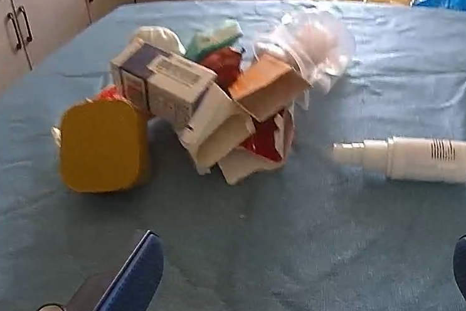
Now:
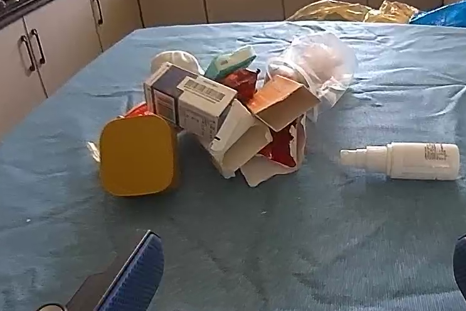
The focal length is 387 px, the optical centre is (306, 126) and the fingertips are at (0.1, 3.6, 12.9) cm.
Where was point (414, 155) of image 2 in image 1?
[418, 153]
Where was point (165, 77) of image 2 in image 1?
[136, 57]
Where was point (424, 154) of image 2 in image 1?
[430, 152]
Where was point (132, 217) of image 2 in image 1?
[94, 216]
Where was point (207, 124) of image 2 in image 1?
[181, 110]
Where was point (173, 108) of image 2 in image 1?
[143, 91]
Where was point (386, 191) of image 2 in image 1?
[385, 194]
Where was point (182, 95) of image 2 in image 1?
[153, 77]
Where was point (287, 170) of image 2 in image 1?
[272, 166]
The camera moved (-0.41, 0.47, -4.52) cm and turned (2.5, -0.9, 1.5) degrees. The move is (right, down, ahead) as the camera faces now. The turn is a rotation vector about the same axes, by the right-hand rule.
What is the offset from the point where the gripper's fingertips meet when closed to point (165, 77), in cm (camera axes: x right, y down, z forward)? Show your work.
In image 1: (136, 57)
Lens distortion: too large to triangulate
Depth: about 32.1 cm
Right of the camera: about -12.4 cm
Down from the camera: about -4.3 cm
From the fingertips = (right, down, depth) - fingertips = (-12.4, -4.3, 32.1) - (0.1, 3.6, 12.9) = (-12.5, -7.9, 19.2) cm
Would the fingertips close on that exact spot? no
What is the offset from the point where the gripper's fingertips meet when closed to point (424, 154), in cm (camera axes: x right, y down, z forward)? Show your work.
In image 1: (430, 152)
Lens distortion: small
Corrected for the turn = (430, 152) rotated by (-2.5, 0.9, -1.5) degrees = (438, 166)
Disparity in x = 438 - 424 = 14 px
Pixels from centre = 438 - 306 = 132 px
Depth = (focal length * move right - pixels from centre * move ahead) / disparity = (387 * (-0.41) - 132 * (-4.52)) / 14 = (-158.67 - (-596.64)) / 14 = 437.97 / 14 = 31.3 cm
Right of the camera: about 9.9 cm
Down from the camera: about 2.3 cm
From the fingertips = (right, down, depth) - fingertips = (9.9, 2.3, 31.3) - (0.1, 3.6, 12.9) = (9.8, -1.3, 18.4) cm
Would the fingertips close on that exact spot? no
